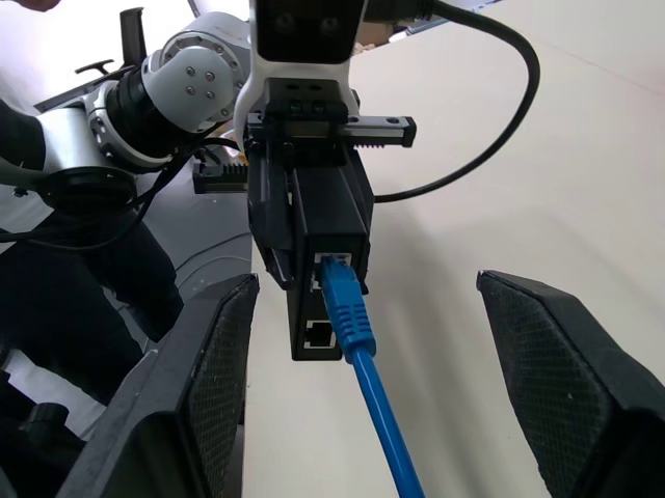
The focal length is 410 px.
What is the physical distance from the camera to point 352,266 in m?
0.14

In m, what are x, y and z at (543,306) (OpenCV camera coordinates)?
(0.040, 0.011, 0.075)

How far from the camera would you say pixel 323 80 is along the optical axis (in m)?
0.18

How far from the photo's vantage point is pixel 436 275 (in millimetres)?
281

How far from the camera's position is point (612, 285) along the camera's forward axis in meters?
0.24

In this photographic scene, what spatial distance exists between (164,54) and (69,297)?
55.2 centimetres

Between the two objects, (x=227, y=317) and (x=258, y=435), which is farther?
(x=258, y=435)

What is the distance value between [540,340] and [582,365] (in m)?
0.01

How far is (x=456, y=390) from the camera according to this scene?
0.721ft

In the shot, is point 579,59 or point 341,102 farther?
point 579,59

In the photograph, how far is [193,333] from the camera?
70mm

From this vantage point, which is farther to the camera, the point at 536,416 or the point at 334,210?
the point at 334,210

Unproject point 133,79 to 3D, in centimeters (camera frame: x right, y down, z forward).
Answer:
(-12.7, -11.1, 26.5)

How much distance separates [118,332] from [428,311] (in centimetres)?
67.2

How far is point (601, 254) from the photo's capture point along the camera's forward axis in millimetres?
256

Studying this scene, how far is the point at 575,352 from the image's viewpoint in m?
0.07

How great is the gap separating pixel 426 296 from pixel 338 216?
0.499 feet

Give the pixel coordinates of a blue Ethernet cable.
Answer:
(358,354)
